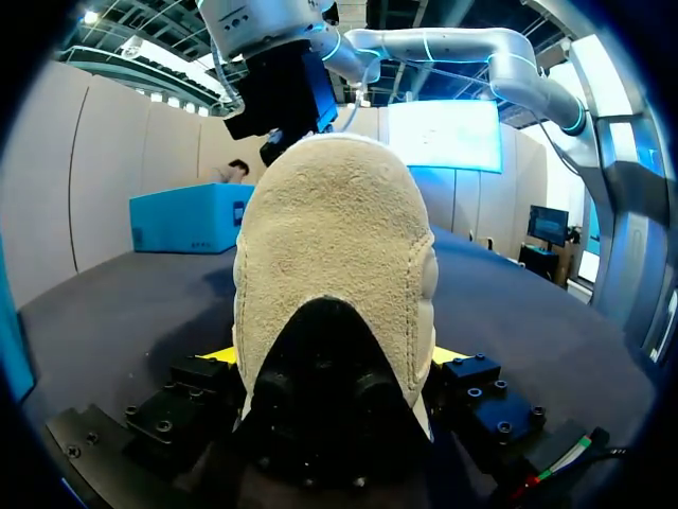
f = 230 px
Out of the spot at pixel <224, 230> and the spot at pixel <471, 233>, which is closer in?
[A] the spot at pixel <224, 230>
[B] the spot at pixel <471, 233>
[A] the spot at pixel <224, 230>
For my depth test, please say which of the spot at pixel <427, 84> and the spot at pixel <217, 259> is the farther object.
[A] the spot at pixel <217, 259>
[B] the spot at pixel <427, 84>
[B] the spot at pixel <427, 84>
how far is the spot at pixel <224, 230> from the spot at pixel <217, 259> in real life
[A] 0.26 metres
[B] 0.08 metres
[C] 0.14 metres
[B] 0.08 metres
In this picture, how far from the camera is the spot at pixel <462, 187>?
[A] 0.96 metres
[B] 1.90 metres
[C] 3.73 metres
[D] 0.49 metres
[B] 1.90 metres
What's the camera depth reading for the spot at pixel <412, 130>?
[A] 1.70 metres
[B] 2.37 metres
[A] 1.70 metres
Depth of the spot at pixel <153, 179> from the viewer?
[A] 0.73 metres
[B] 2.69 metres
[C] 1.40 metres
[C] 1.40 metres
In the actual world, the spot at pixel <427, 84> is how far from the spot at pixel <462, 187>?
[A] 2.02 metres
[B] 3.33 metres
[B] 3.33 metres
